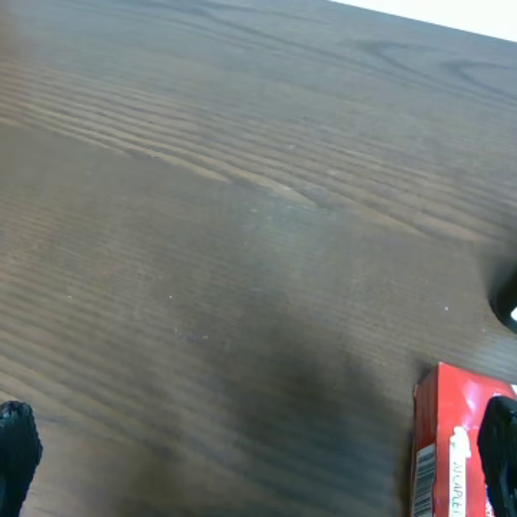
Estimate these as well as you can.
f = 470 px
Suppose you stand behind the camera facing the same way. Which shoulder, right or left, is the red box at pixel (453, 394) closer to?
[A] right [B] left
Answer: A
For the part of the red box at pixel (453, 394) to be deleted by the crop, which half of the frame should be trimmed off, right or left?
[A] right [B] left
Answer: A
